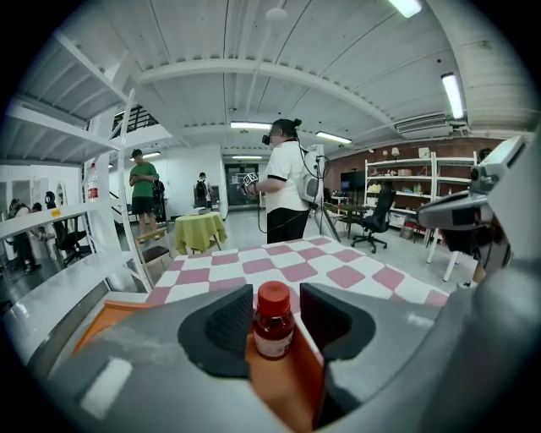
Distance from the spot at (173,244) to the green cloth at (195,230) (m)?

1.20 m.

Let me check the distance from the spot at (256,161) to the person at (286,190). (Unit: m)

4.71 m.

